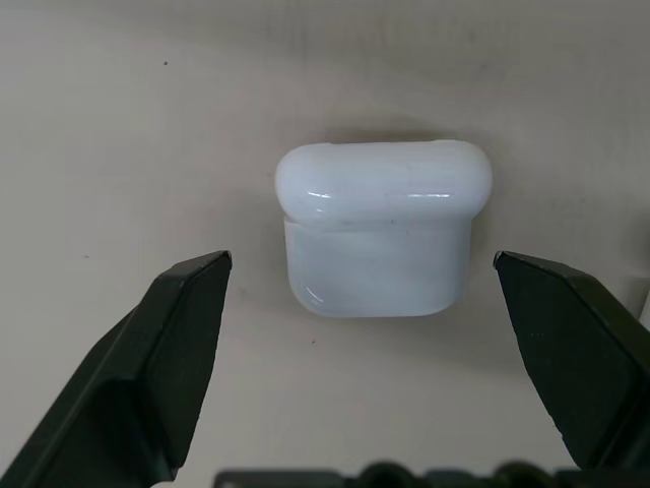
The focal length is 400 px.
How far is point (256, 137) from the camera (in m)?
0.11
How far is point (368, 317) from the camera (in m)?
0.11
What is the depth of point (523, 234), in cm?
11.2
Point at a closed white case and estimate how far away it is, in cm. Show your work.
Position in the image: (382, 229)
Edge pixels: (286, 232), (470, 227)
Size in pixels = √((470 − 286)² + (232 − 227)²) = 184 px
Physical size ≈ 4.6 cm
Depth = focal length × physical size / size in pixels = 400 × 4.6 / 184 = 10.0 cm
